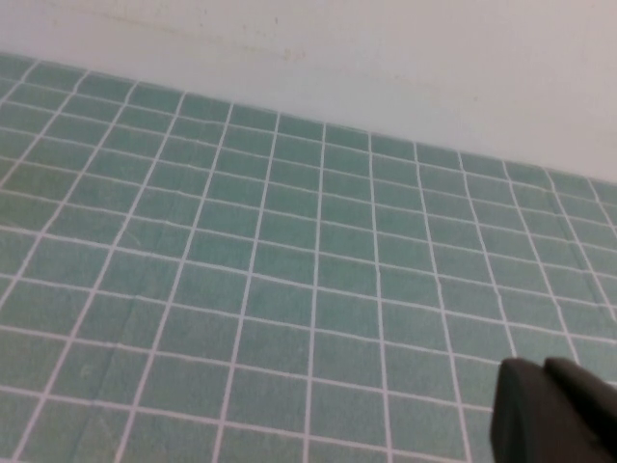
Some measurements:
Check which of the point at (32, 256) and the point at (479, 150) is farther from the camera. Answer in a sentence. Between the point at (32, 256) and the point at (479, 150), the greater distance from the camera belongs to the point at (479, 150).
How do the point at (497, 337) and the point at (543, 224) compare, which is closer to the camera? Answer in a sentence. Measured from the camera, the closer of the point at (497, 337) and the point at (543, 224) is the point at (497, 337).
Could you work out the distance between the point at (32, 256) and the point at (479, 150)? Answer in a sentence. The segment joining the point at (32, 256) and the point at (479, 150) has a length of 42.6 cm.
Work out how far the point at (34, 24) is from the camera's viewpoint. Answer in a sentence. The z-distance from the camera to the point at (34, 24) is 53.4 cm.
